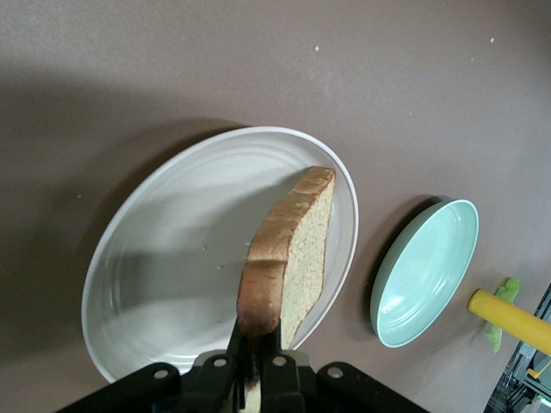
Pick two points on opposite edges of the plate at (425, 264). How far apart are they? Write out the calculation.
True size ≈ 19.1 cm
Edge pixels: (380, 339), (464, 199)
Size in pixels = √((464 − 380)² + (339 − 199)²) = 163 px
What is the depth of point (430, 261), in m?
0.439
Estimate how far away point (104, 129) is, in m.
0.161
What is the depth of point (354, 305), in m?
0.369
